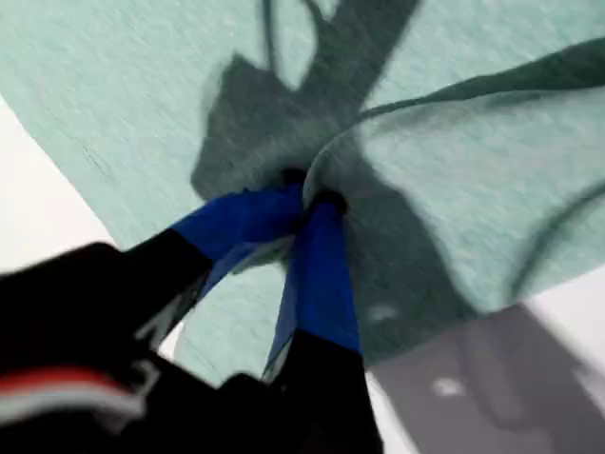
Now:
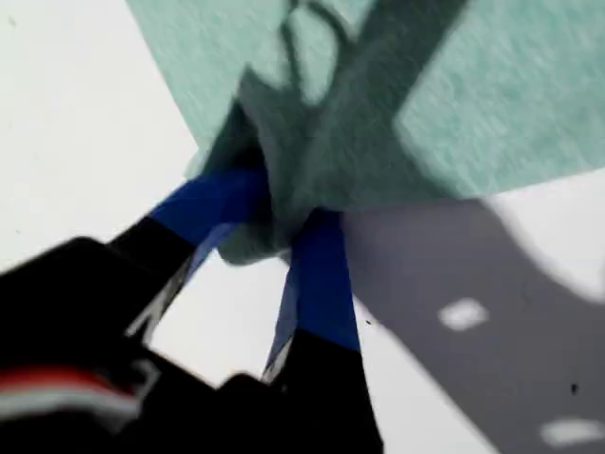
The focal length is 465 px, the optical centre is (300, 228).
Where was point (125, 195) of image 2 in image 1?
[60, 230]
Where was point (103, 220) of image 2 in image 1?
[42, 249]
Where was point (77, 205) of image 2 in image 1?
[20, 237]
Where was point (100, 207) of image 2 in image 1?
[40, 239]
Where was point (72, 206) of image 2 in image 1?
[16, 238]
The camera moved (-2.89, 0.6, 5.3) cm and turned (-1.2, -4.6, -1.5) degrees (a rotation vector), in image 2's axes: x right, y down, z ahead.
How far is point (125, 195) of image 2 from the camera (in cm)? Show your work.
In image 1: (60, 230)
Lens distortion: small
With the camera's turn undone = (60, 230) rotated by (1.2, 4.6, 1.5) degrees = (106, 215)
Disparity in y = 215 - 195 = 20 px
Pixels from centre = 215 - 228 = -13 px
Depth = (focal length × move down - pixels from centre × move ahead) / disparity = (465 × 0.6 - (-13) × 5.3) / 20 = (279 - (-68.9)) / 20 = 347.9 / 20 = 17.4 cm
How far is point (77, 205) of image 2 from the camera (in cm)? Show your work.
In image 1: (20, 237)
Lens distortion: small
With the camera's turn undone = (20, 237) rotated by (1.2, 4.6, 1.5) degrees = (69, 221)
Disparity in y = 221 - 205 = 16 px
Pixels from centre = 221 - 228 = -7 px
Depth = (focal length × move down - pixels from centre × move ahead) / disparity = (465 × 0.6 - (-7) × 5.3) / 16 = (279 - (-37.1)) / 16 = 316.1 / 16 = 19.8 cm
